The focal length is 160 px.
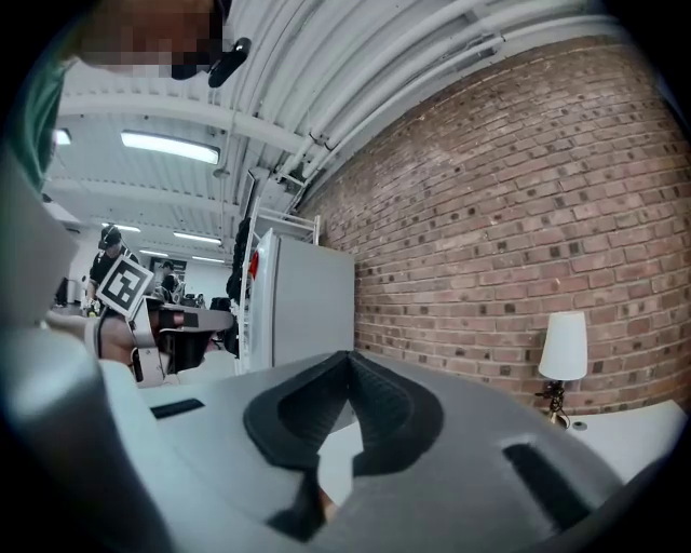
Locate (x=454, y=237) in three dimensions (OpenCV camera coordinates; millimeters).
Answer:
(473, -157, 643)

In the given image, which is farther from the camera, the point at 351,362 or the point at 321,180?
the point at 321,180

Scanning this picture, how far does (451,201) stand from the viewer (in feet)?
2.15

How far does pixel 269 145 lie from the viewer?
151.8cm

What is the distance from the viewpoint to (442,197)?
69.5cm

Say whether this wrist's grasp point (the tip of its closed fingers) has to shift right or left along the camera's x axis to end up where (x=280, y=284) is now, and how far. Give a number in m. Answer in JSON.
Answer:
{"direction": "left", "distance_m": 0.309}

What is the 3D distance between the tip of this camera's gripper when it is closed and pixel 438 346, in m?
0.72

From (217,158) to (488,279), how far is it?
90.01 inches

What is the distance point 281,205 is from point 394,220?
6.192 feet

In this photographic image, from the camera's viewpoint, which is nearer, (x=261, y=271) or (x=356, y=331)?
(x=261, y=271)

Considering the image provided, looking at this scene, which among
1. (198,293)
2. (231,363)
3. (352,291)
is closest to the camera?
(352,291)

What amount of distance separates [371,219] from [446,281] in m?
0.63

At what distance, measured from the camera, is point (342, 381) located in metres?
0.10

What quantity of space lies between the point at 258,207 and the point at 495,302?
5.270 ft

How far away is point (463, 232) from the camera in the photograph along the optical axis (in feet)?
2.00

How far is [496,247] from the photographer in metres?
0.50

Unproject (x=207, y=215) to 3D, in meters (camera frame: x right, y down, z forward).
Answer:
(-3.007, -1.221, 2.754)

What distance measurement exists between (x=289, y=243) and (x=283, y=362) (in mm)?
575

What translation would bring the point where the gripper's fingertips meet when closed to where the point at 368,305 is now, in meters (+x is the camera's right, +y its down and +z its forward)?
(0.137, 0.152, 0.891)

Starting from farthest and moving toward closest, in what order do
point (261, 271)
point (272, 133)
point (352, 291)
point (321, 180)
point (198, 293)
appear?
point (198, 293)
point (321, 180)
point (272, 133)
point (352, 291)
point (261, 271)

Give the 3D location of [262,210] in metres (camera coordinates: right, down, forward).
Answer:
(-0.704, -0.516, 1.211)

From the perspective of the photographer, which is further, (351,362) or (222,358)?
(222,358)

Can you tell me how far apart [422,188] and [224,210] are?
3.27 metres

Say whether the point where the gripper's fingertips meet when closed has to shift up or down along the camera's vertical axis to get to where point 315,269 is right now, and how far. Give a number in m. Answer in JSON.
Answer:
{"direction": "up", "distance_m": 0.068}

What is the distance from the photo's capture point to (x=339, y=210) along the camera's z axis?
139.7 centimetres

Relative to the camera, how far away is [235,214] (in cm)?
265.5

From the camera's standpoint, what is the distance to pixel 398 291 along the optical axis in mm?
843
